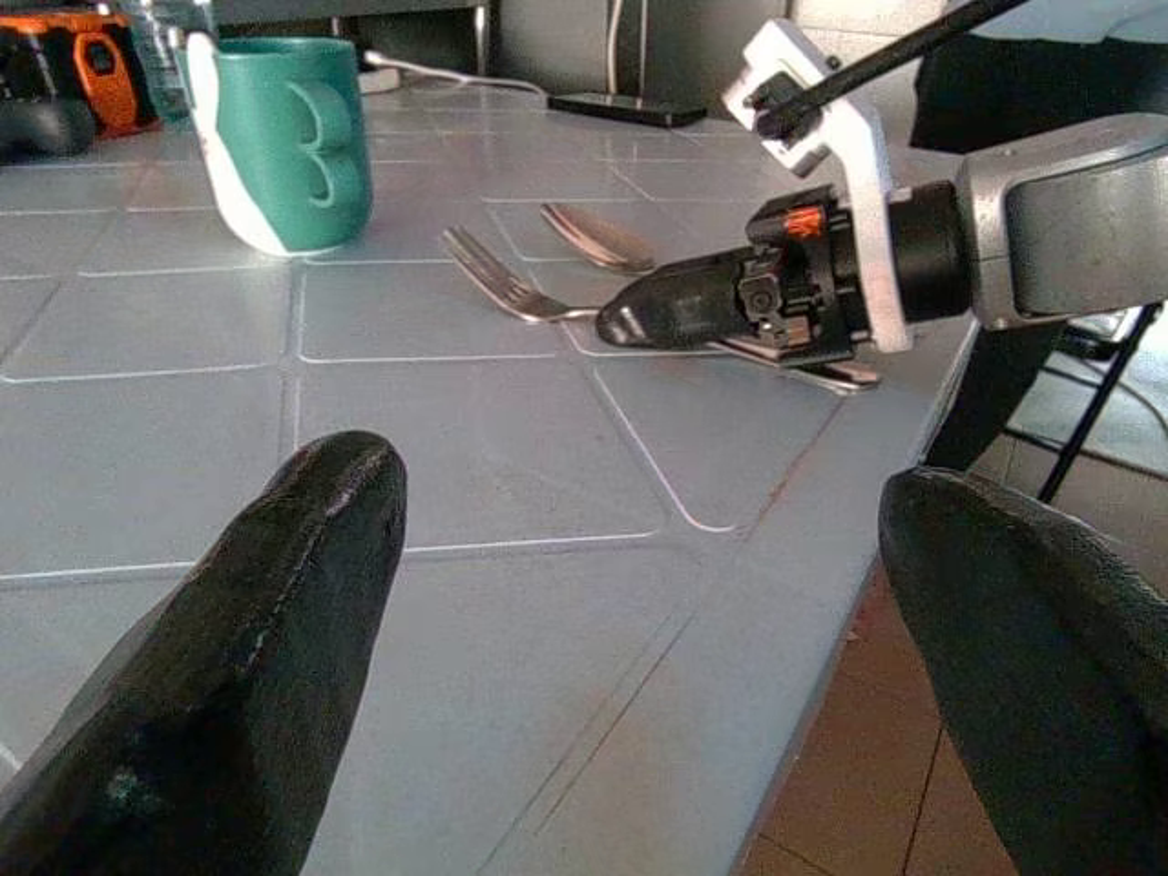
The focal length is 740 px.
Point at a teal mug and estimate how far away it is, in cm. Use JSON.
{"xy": [274, 101], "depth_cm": 31.3}
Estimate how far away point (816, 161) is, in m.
0.237
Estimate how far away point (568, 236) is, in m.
0.358
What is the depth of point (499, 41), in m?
1.000
